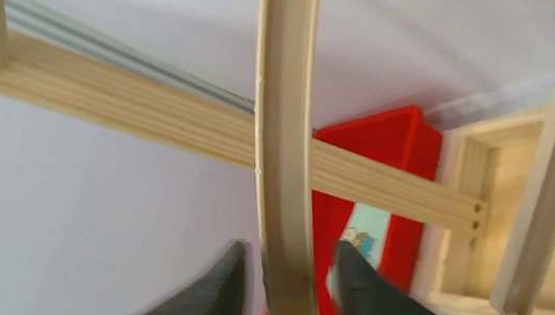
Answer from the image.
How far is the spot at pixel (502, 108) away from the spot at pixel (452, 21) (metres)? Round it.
0.17 metres
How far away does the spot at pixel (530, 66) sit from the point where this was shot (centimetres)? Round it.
57 centimetres
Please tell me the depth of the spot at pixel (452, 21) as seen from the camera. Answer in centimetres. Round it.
54 centimetres
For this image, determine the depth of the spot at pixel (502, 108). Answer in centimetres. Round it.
63 centimetres
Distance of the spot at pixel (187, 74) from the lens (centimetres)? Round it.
82 centimetres
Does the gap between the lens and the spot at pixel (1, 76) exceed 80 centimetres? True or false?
false
